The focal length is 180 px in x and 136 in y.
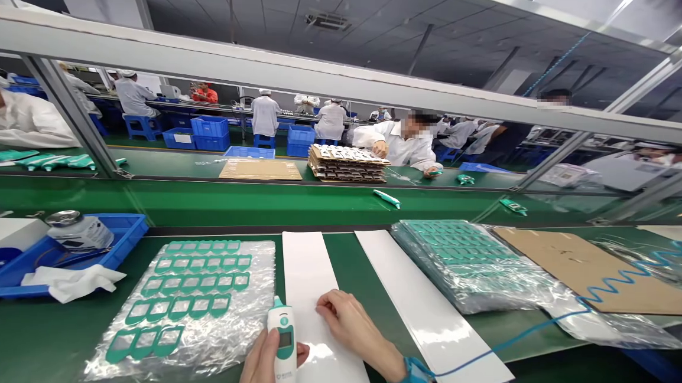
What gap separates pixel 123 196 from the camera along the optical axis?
2.015ft

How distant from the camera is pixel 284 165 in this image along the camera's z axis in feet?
3.175

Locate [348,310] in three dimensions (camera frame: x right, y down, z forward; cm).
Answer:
(1.0, 25.6, 30.9)

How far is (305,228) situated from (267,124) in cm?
309.0

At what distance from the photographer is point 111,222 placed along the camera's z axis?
348mm

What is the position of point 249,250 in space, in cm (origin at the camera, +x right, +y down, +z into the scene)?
(-21.1, 18.3, 39.6)

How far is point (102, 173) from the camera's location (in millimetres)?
513

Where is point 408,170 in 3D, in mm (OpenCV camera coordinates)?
(469, -205, 1450)

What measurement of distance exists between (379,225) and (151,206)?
0.939 m

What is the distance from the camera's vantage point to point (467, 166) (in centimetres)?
268.2

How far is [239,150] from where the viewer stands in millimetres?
1636

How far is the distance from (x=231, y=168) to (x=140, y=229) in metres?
0.516

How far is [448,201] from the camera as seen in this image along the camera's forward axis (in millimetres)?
1372

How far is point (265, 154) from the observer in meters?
1.722

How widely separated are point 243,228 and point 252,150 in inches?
60.31

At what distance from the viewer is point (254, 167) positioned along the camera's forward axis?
2.797ft
